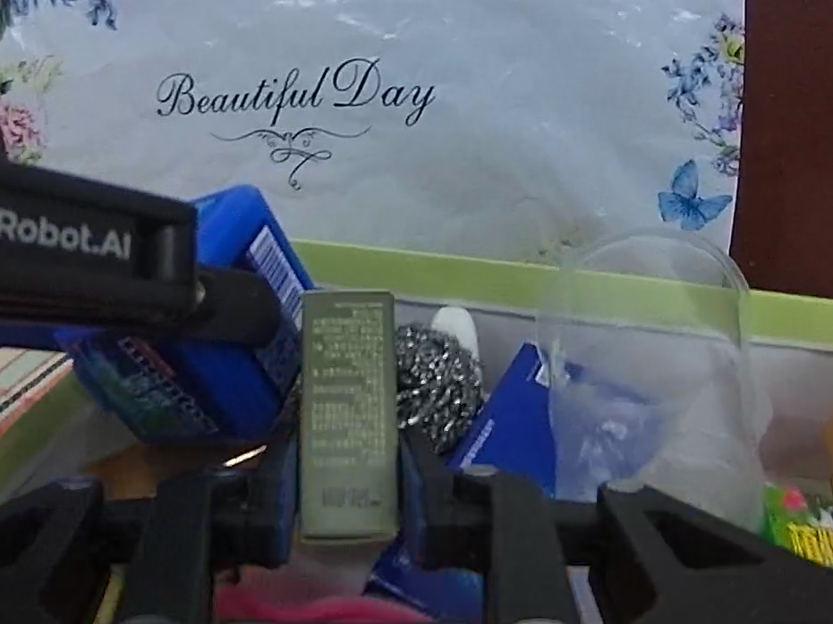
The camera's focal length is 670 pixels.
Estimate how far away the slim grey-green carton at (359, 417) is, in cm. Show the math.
Actual span ~ 1.9 cm
Opposite edges: (300, 417), (396, 417)
Span in pixels = 396 - 300 = 96 px
Depth = focal length * actual span / span in pixels = 670 * 1.9 / 96 = 13.3 cm
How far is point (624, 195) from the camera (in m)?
0.310
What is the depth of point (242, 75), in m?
0.362
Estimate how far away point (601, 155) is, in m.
0.307
